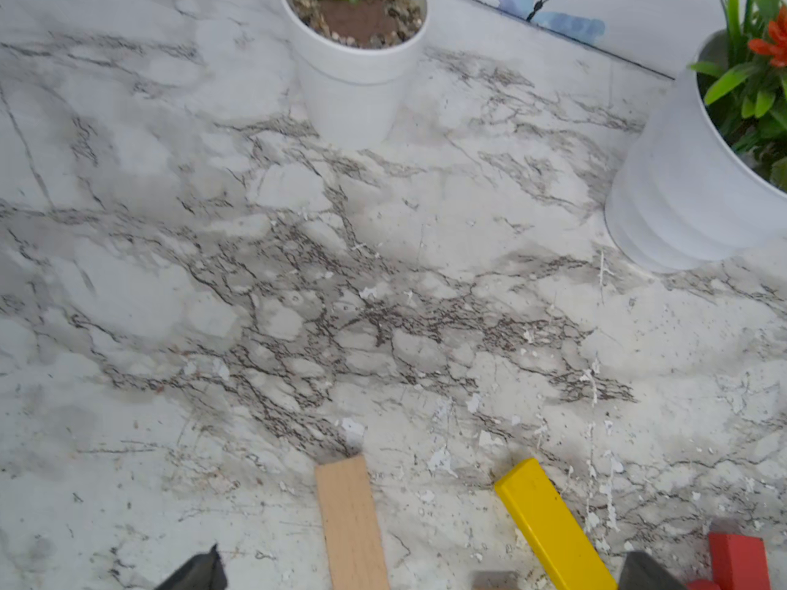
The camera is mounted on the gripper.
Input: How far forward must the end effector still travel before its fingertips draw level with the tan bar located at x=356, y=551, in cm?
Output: 9.1
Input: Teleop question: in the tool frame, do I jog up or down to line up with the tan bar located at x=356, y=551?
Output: down
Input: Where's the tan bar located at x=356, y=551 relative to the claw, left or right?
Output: left
